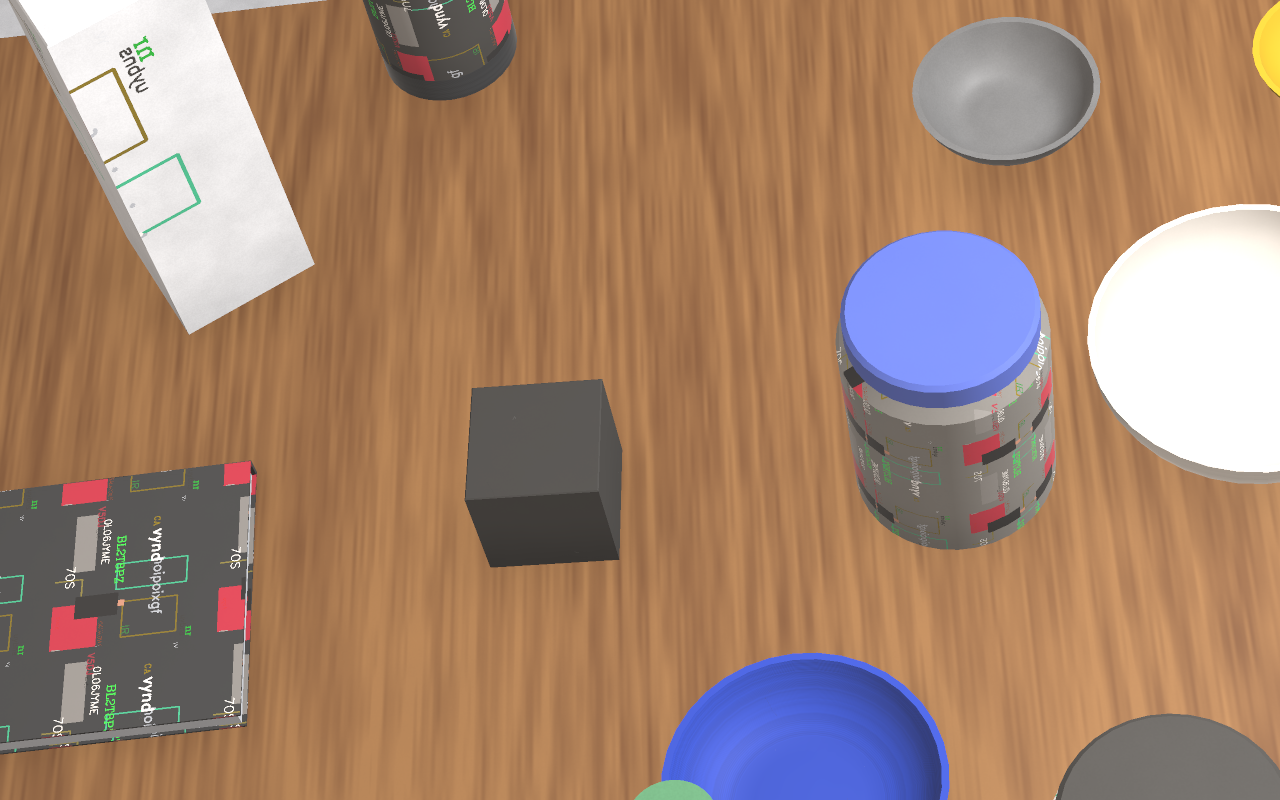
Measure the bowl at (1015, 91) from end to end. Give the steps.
Physical span ≈ 8.7 cm
Edges: (912, 91), (1099, 91)
Span in the image = 1099 − 912 = 187 px
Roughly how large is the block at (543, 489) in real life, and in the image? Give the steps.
Physical span ≈ 7.9 cm
Edges: (537, 384), (548, 563)
Span in the image = √((548 − 537)² + (563 − 384)²) = 179 px
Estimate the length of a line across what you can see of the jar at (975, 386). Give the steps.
Physical span ≈ 8.4 cm
Edges: (844, 403), (1051, 377)
Span in the image = √((1051 − 844)² + (403 − 377)²) = 209 px
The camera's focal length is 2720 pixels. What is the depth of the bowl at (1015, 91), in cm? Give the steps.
Depth = focal length × physical span ÷ span in the image = 2720 × 8.7 ÷ 187 = 126.5 cm
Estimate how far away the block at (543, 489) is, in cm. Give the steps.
Depth = focal length × physical span ÷ span in the image = 2720 × 7.9 ÷ 179 = 120.0 cm
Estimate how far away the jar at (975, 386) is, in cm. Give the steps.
Depth = focal length × physical span ÷ span in the image = 2720 × 8.4 ÷ 209 = 109.3 cm
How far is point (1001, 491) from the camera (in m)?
1.126
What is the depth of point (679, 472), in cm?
120.7
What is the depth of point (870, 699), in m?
1.113
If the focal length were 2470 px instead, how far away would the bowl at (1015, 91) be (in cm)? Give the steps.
Depth = focal length × physical span ÷ span in the image = 2470 × 8.7 ÷ 187 = 114.9 cm
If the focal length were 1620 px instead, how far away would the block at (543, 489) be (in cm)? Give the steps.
Depth = focal length × physical span ÷ span in the image = 1620 × 7.9 ÷ 179 = 71.5 cm
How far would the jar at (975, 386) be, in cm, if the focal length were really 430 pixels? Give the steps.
Depth = focal length × physical span ÷ span in the image = 430 × 8.4 ÷ 209 = 17.3 cm
